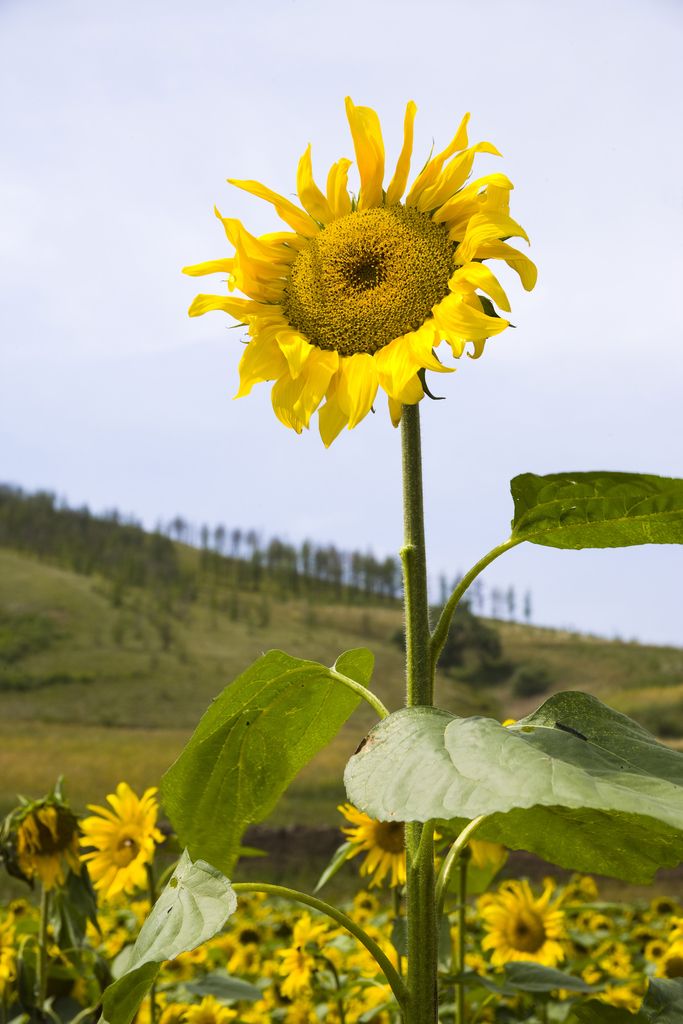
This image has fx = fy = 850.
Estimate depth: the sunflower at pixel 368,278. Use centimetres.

About 44.5 centimetres.

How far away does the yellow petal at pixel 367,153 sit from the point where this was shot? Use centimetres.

About 46.8 centimetres.

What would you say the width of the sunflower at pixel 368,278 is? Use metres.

About 0.185 metres.

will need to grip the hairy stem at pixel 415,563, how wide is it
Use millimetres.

About 11 millimetres.

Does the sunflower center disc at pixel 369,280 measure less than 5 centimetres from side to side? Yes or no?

No.

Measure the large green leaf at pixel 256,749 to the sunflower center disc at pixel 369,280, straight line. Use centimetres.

About 25.7 centimetres.

